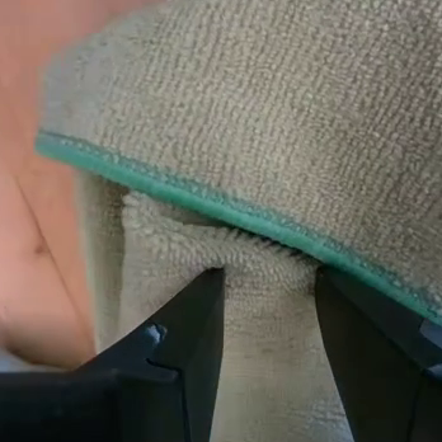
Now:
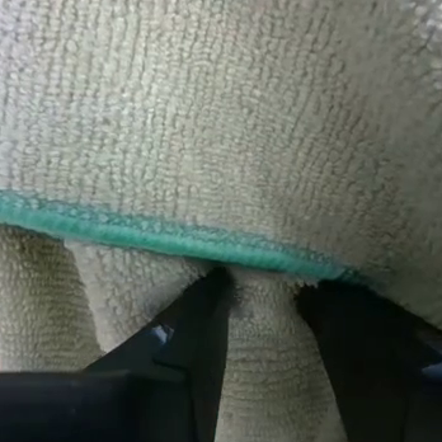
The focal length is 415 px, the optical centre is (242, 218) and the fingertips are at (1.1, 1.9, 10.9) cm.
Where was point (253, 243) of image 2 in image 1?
[282, 222]
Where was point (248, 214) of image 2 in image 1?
[283, 198]
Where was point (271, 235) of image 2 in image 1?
[298, 219]
